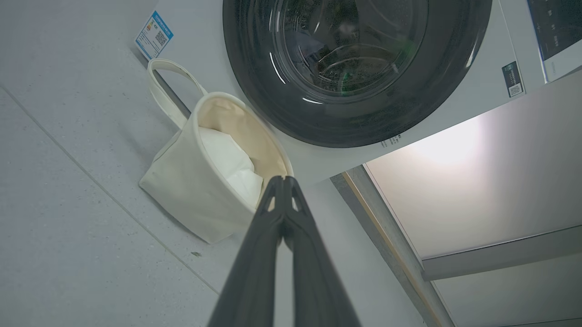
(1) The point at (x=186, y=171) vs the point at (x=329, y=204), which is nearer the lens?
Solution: point at (x=186, y=171)
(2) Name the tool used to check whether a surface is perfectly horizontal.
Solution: A spirit level
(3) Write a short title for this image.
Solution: Gripper above a laundry bag
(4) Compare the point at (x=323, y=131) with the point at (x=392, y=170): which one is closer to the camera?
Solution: point at (x=323, y=131)
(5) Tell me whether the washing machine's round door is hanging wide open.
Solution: No, the round door is closed.
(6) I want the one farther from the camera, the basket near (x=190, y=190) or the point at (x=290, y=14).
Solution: point at (x=290, y=14)
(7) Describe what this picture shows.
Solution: A dark gripper reaches toward a cream fabric bag holding something white, on a pale floor in front of a front-loading washing machine.
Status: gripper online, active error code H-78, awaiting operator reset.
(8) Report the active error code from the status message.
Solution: H-78
